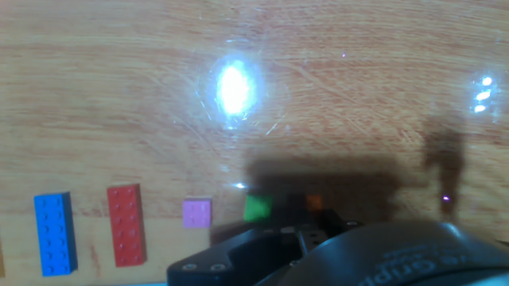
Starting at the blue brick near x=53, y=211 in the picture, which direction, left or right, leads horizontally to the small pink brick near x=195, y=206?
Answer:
right
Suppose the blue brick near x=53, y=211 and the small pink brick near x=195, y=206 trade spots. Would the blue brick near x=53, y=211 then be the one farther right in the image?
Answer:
yes
